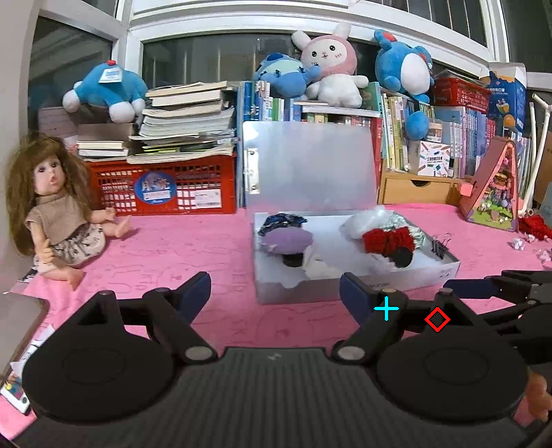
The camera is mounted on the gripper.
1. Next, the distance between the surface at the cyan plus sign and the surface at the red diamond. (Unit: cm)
I get 2.0 centimetres.
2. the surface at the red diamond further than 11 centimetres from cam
Nope
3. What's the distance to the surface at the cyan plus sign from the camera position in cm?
It's roughly 8.3 centimetres from the lens.
